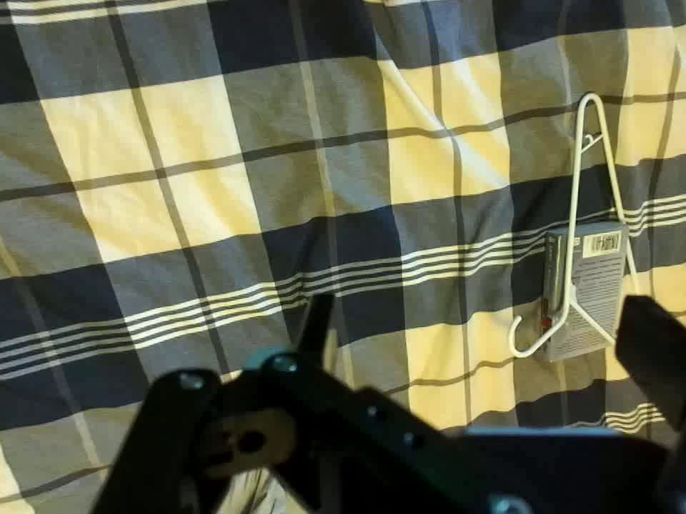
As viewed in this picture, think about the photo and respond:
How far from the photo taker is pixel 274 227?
555mm

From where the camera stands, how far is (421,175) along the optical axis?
1.868ft

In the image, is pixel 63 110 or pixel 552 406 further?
pixel 552 406

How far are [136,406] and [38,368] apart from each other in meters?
0.10

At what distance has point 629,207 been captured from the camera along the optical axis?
2.094 ft

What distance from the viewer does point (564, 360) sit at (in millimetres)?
705

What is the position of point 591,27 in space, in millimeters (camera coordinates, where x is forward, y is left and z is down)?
(552, -268, -248)

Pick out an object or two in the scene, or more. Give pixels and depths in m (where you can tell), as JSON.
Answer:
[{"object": "white hanger", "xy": [574, 208]}, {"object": "grey box", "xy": [597, 278], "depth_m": 0.644}]

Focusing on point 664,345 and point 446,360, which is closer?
point 664,345

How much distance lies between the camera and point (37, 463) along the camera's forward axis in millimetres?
580

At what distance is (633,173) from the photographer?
0.62 metres

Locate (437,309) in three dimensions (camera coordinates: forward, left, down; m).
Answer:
(0.632, -0.116, 0.064)

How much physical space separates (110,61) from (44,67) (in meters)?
0.05

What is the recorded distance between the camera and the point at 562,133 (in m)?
0.59

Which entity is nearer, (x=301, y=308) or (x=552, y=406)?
(x=301, y=308)

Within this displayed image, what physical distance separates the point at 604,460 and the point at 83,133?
0.51 meters

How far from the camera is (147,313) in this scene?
559 mm

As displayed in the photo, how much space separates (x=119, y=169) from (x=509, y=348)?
0.50 meters
